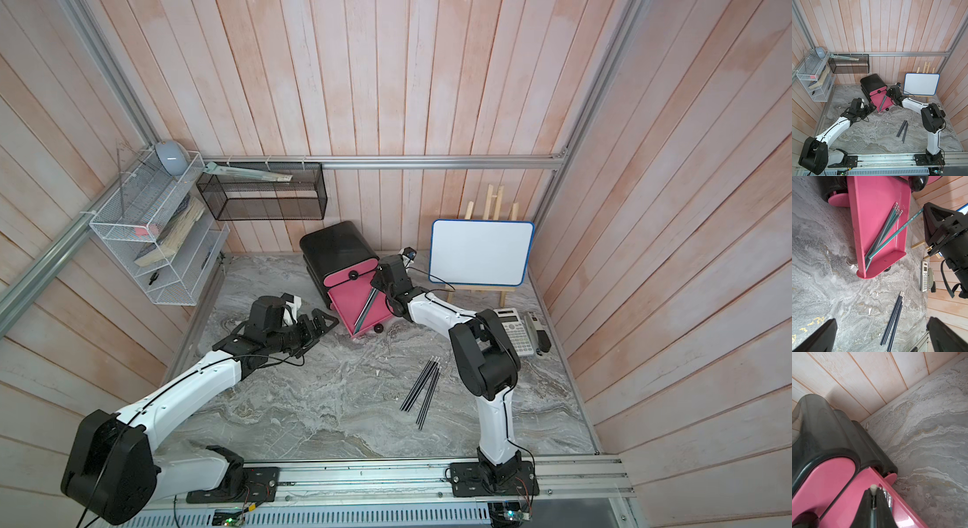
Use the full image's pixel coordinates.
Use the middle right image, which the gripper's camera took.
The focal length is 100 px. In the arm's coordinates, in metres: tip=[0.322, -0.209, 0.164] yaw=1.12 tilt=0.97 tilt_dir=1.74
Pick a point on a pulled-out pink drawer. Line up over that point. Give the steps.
Pulled-out pink drawer: pixel (873, 206)
Spot straight below the gripper: (824, 295)
Offset right in the image: about 0.065 m
Offset up in the image: about 0.167 m
Image right, in the arm's axes = (cos(yaw), sin(yaw)) = (cos(1.12), sin(1.12)) = (0.436, 0.900)
Image up, in the arm's axes = (-sin(yaw), cos(yaw)) = (-0.900, 0.436)
Move = offset right * image right + offset up * image up = 0.065 * (0.436, 0.900) + 0.167 * (-0.900, 0.436) = (-0.122, 0.131) m
Goal = tip + move = (0.322, -0.209) + (-0.122, 0.131) = (0.200, -0.078) m
Distance to move = sqrt((-0.122)^2 + 0.131^2) = 0.179 m
Lined up before the move (within 0.02 m)? 0.179 >= 0.02, so no
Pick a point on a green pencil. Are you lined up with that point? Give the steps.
Green pencil: pixel (890, 238)
Spot straight below the gripper: (824, 295)
Offset right in the image: about 0.094 m
Offset up in the image: about 0.108 m
Image right, in the arm's axes = (cos(yaw), sin(yaw)) = (cos(1.12), sin(1.12)) = (0.436, 0.900)
Image up, in the arm's axes = (-sin(yaw), cos(yaw)) = (-0.900, 0.436)
Move = offset right * image right + offset up * image up = 0.094 * (0.436, 0.900) + 0.108 * (-0.900, 0.436) = (-0.056, 0.132) m
Goal = tip + move = (0.322, -0.209) + (-0.056, 0.132) = (0.266, -0.077) m
Distance to move = sqrt((-0.056)^2 + 0.132^2) = 0.143 m
Lined up (within 0.02 m)? 0.143 >= 0.02, so no
